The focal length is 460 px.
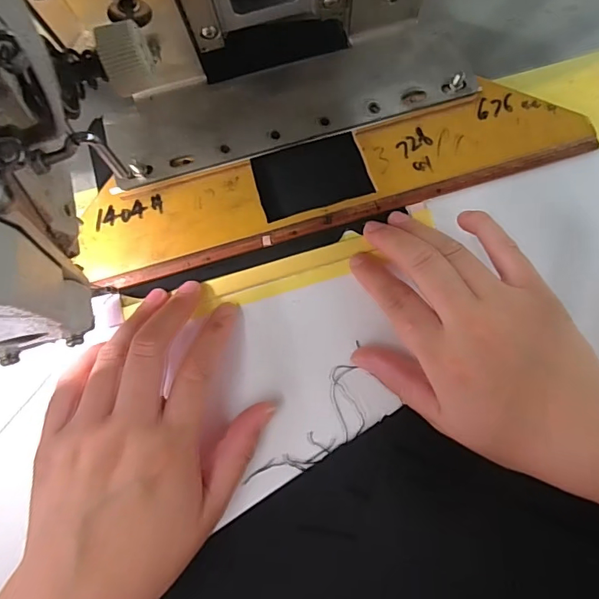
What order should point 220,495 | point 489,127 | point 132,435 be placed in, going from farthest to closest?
point 489,127 > point 220,495 > point 132,435

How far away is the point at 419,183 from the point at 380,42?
0.092 meters

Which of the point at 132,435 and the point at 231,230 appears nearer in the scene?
the point at 132,435

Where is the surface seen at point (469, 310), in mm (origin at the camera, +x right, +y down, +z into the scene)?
(78, 4, 211)

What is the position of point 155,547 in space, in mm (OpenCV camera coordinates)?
(-61, 102, 214)

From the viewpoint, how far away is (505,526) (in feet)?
0.821

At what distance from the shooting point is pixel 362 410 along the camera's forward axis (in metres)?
0.255

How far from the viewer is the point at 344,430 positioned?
10.11 inches

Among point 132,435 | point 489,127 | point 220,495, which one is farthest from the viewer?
point 489,127

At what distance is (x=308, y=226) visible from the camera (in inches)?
10.40

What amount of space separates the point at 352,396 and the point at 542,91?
0.221 m

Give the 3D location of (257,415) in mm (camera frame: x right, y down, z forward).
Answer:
(-21, 57, 247)

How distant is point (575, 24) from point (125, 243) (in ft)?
1.487

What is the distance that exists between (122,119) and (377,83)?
0.505 feet

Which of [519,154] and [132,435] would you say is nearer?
[132,435]

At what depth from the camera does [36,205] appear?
13.5cm

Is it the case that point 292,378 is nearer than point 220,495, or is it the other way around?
point 220,495

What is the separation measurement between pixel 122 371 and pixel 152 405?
0.069ft

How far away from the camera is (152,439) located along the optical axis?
0.706 ft

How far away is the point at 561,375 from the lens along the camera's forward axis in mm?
202

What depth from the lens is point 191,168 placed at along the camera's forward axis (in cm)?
26.0

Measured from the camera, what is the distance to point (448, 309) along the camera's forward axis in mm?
213

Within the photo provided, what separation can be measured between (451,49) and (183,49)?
0.159 metres
